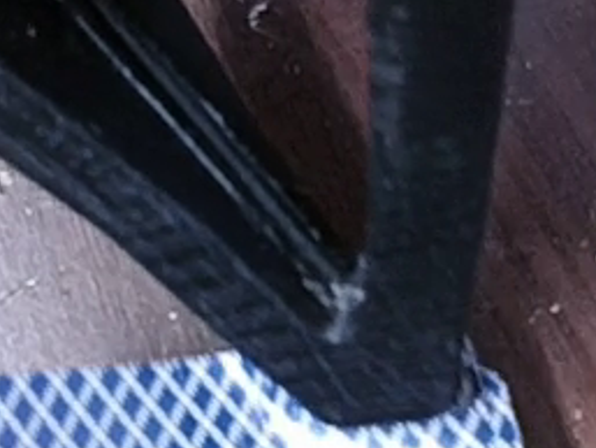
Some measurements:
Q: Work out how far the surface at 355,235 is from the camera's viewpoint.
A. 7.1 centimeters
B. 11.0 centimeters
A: B
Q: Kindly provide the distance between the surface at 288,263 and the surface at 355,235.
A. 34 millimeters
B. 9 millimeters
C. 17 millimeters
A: A
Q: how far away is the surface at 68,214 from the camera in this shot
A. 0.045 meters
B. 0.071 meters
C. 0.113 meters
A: C
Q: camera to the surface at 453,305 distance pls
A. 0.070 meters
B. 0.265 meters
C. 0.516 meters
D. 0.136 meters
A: A
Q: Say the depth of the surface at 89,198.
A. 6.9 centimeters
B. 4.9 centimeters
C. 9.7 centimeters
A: A
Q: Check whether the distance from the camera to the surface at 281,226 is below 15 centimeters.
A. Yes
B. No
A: A
